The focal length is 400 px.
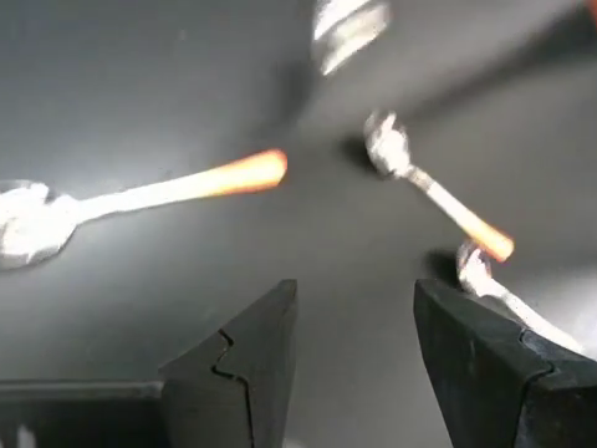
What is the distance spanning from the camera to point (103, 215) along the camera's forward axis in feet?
0.730

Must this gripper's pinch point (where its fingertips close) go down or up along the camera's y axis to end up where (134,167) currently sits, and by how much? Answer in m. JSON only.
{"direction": "up", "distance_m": 0.052}

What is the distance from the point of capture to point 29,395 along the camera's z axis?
1.41 inches

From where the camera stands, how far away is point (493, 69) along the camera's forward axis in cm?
37.6

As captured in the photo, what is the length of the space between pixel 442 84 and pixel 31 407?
36.9 cm

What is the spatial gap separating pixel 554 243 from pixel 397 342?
0.205m

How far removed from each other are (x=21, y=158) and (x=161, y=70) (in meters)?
0.091

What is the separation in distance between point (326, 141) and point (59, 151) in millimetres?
163

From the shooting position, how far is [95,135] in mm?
228

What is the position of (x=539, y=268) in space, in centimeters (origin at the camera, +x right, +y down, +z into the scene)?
(21.9, 4.0, 35.2)

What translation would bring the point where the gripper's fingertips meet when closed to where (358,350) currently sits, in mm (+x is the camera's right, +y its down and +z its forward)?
(24, 65, 159)

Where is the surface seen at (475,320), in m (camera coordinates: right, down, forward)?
(0.035, 0.019, 0.077)

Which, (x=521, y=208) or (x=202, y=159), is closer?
(x=202, y=159)

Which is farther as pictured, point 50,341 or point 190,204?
point 190,204

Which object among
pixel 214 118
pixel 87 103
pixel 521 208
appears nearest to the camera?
pixel 87 103

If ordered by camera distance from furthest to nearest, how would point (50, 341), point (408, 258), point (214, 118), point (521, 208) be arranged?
point (521, 208) → point (408, 258) → point (214, 118) → point (50, 341)

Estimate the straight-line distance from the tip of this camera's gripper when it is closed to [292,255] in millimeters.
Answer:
154

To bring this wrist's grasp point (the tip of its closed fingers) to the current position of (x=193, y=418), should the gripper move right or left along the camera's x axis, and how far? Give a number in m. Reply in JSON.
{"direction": "left", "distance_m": 0.027}

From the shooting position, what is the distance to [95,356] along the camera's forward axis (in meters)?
0.209

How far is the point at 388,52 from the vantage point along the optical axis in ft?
1.068

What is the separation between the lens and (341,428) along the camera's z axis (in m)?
0.253

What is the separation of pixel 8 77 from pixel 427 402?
323 mm

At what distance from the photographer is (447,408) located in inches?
3.33

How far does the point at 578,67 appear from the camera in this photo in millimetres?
439

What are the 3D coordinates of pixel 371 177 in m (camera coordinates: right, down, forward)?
(0.054, -0.034, 0.297)

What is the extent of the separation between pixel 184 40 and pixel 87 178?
0.107 m

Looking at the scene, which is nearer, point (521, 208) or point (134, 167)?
point (134, 167)
